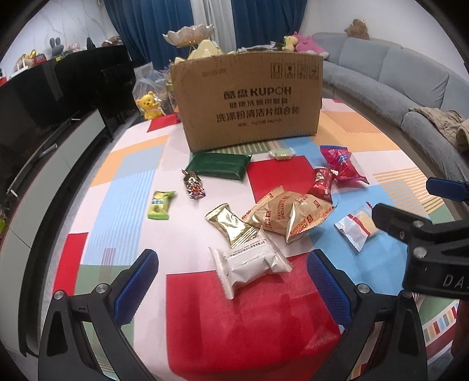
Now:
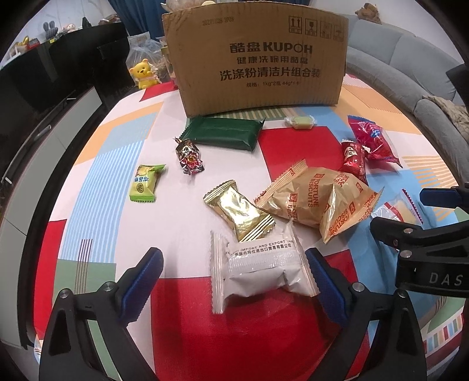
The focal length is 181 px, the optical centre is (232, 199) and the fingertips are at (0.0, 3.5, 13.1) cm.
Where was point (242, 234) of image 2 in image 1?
[233, 241]
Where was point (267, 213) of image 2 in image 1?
[251, 225]
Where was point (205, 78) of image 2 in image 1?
[205, 121]
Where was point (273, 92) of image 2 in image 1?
[260, 129]
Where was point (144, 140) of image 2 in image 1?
[155, 169]
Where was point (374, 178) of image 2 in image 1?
[341, 195]
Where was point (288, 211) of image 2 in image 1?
[265, 223]
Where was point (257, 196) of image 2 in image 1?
[244, 214]
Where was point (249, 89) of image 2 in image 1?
[239, 128]
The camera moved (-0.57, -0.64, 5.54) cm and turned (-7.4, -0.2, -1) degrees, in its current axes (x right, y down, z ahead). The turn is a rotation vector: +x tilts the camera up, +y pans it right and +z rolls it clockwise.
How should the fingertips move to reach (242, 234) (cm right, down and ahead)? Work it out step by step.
Match in image 1: (233, 241)
Lens distortion: small
Corrected for the turn = (233, 241) rotated by (7.4, 0.2, 1) degrees = (233, 217)
Shift in y = 217 - 234 = -17 px
Pixels from centre = 217 - 199 = 18 px
Depth = (focal length × move down - pixels from centre × move ahead) / shift = (181 × (-0.64) - 18 × 5.54) / (-17) = (-115.84 - 99.72) / (-17) = -215.56 / (-17) = 12.7 cm
Right of the camera = (x - centre x) × depth / focal length = (242 - 232) × 12.7 / 181 = 0.7 cm
Down from the camera = (y - centre y) × depth / focal length = (234 - 199) × 12.7 / 181 = 2.5 cm
Offset = (right, down, depth) - fingertips = (0.7, 2.5, 12.7) - (0.0, 3.5, 13.1) = (0.7, -1.0, -0.4) cm
If I closed now, would that point be between the fingertips? yes
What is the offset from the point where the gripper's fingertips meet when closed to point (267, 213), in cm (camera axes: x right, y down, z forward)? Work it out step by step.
Match in image 1: (251, 225)
Lens distortion: small
Corrected for the turn = (251, 225) rotated by (7.4, 0.2, 1) degrees = (251, 202)
Shift in x = 251 - 267 = -16 px
Pixels from centre = 251 - 232 = 19 px
Depth = (focal length × move right - pixels from centre × move ahead) / shift = (181 × (-0.57) - 19 × 5.54) / (-16) = (-103.17 - 105.26) / (-16) = -208.43 / (-16) = 13.0 cm
Right of the camera = (x - centre x) × depth / focal length = (267 - 232) × 13.0 / 181 = 2.5 cm
Down from the camera = (y - centre y) × depth / focal length = (213 - 199) × 13.0 / 181 = 1.0 cm
Offset = (right, down, depth) - fingertips = (2.5, 1.0, 13.0) - (0.0, 3.5, 13.1) = (2.5, -2.5, -0.1) cm
If I closed now, would that point be between the fingertips? no
